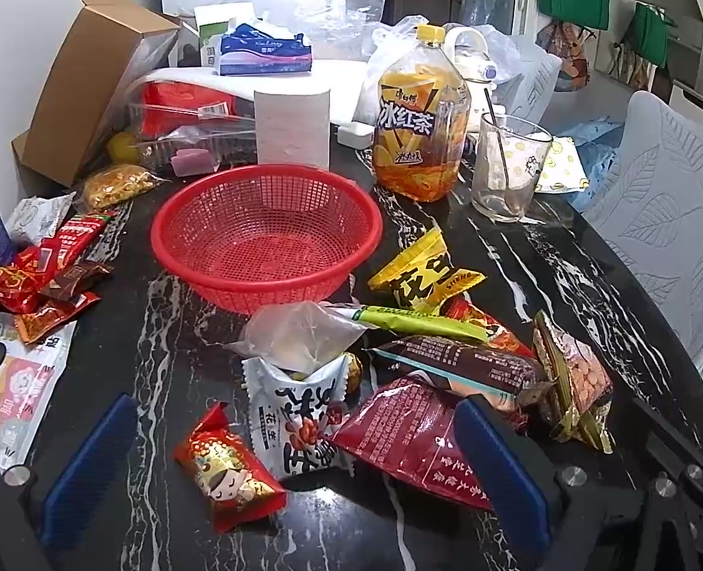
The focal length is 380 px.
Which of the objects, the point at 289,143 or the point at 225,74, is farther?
the point at 225,74

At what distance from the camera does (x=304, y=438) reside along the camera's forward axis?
17.9 cm

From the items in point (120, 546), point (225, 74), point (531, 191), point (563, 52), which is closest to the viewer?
point (120, 546)

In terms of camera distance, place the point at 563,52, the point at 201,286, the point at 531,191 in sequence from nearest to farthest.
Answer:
the point at 201,286 → the point at 531,191 → the point at 563,52

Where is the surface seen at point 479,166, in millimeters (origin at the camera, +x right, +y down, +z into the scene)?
(148, -132, 403)

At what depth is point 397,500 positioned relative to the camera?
192mm

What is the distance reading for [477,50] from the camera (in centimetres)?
49.7

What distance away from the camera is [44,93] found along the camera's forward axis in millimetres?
299

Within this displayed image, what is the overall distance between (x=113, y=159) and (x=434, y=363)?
0.483 m

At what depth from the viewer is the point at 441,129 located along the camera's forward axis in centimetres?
36.5

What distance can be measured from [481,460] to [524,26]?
6.990ft

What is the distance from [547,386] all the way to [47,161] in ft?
1.852

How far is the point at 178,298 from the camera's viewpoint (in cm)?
29.0

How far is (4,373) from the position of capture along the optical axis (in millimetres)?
200

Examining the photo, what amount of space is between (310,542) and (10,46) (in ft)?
2.092

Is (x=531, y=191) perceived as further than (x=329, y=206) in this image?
Yes

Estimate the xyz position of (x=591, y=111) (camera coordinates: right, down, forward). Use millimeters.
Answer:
(1368, -933, 1662)

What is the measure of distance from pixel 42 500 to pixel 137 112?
49.2 cm

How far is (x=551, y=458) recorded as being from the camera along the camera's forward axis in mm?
215

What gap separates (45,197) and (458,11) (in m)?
2.473

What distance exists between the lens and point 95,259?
31.6 centimetres

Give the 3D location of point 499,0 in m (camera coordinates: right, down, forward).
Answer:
(0.884, -1.523, 1.551)

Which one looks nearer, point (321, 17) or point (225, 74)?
point (225, 74)
